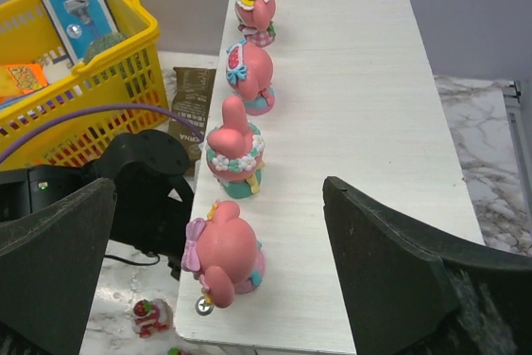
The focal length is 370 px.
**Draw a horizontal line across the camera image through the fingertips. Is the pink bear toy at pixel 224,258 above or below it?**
below

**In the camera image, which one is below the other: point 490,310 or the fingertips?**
point 490,310

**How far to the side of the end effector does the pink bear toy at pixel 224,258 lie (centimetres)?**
right by 0.2

